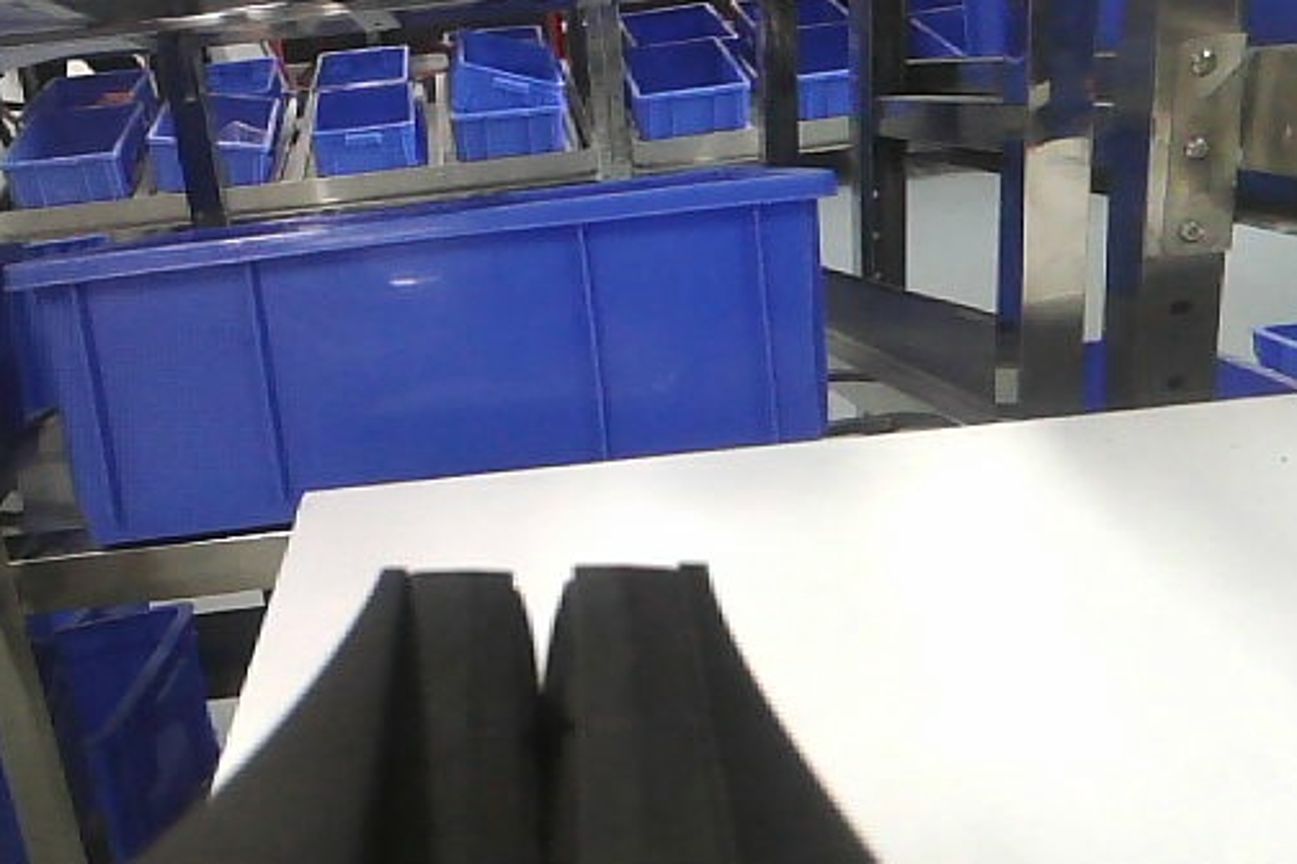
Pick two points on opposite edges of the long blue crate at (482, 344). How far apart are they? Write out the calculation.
True size ≈ 44.0 cm
Opposite edges: (64, 405), (819, 295)
Size in pixels = sqrt((819 - 64)^2 + (405 - 295)^2) = 763 px
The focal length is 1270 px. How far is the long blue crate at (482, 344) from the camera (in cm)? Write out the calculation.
Depth = focal length * true size / size in pixels = 1270 * 44.0 / 763 = 73.2 cm
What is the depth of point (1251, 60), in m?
0.725
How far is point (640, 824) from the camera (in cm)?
8.0
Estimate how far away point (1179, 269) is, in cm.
76.8
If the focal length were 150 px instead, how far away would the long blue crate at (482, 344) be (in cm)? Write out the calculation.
Depth = focal length * true size / size in pixels = 150 * 44.0 / 763 = 8.7 cm
